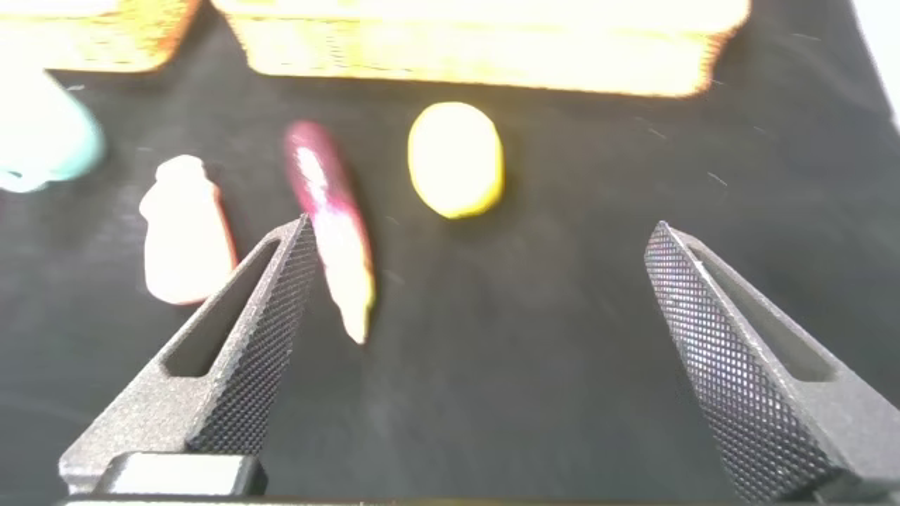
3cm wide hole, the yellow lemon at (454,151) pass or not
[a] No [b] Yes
[a] No
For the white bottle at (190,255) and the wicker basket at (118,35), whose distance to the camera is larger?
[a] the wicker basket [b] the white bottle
[a] the wicker basket
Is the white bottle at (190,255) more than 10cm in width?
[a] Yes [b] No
[b] No
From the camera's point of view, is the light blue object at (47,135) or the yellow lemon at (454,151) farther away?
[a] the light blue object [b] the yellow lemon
[a] the light blue object
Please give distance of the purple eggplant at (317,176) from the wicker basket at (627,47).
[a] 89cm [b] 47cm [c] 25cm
[c] 25cm
